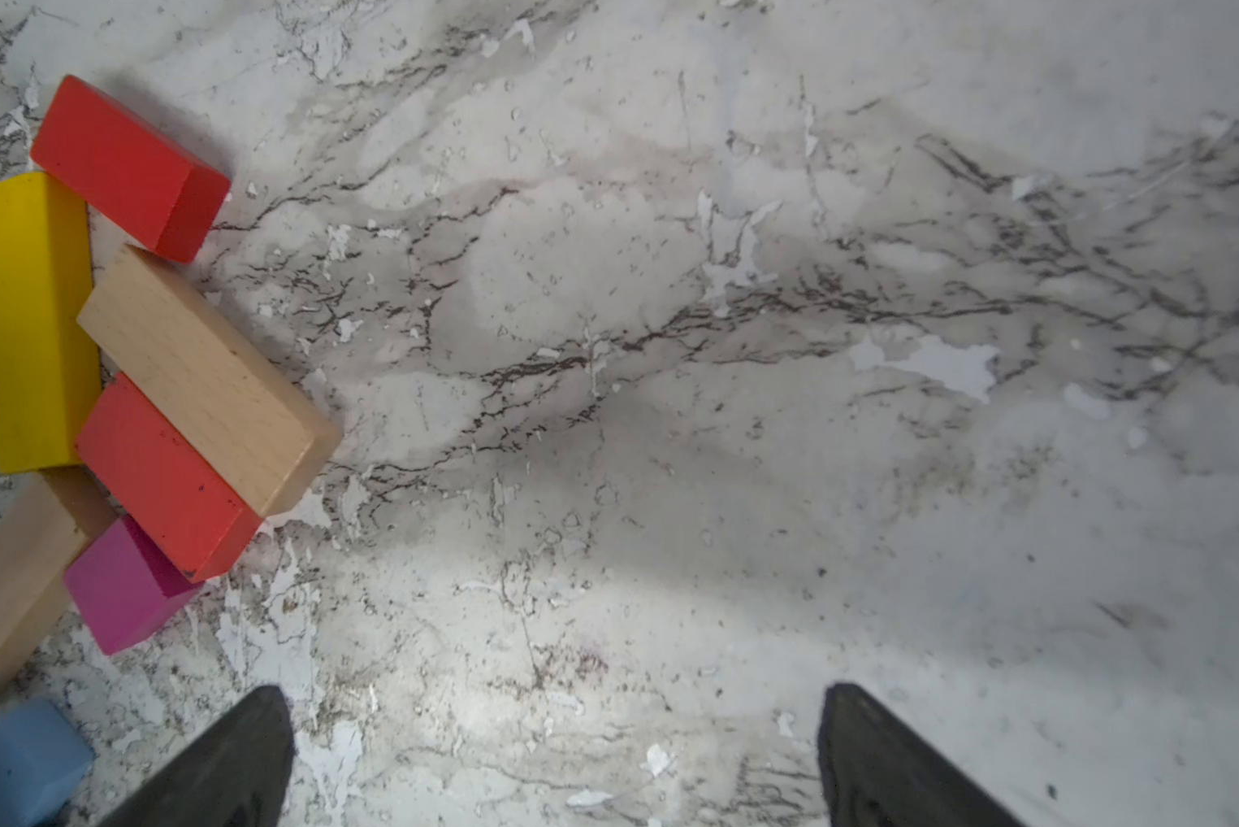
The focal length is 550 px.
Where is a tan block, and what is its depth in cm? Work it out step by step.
Location: (203, 375)
Edges: (101, 275), (309, 483)
Apparent size = sqrt((309 - 101)^2 + (483 - 275)^2) = 294 px
Physical size ≈ 9.4 cm
Distance = focal length * physical size / apparent size = 550 * 9.4 / 294 = 17.6 cm
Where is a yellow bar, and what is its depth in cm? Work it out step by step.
Location: (35, 245)
Edges: (28, 174), (52, 467)
Apparent size = sqrt((52 - 28)^2 + (467 - 174)^2) = 294 px
Physical size ≈ 9.1 cm
Distance = focal length * physical size / apparent size = 550 * 9.1 / 294 = 17.0 cm
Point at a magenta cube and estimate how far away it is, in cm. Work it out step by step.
Location: (127, 585)
Edges: (85, 549), (159, 628)
Apparent size = sqrt((159 - 85)^2 + (628 - 549)^2) = 108 px
Physical size ≈ 3.3 cm
Distance = focal length * physical size / apparent size = 550 * 3.3 / 108 = 16.8 cm
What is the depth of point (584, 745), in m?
0.153
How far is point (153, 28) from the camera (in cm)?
18.9
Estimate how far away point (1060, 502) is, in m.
0.130
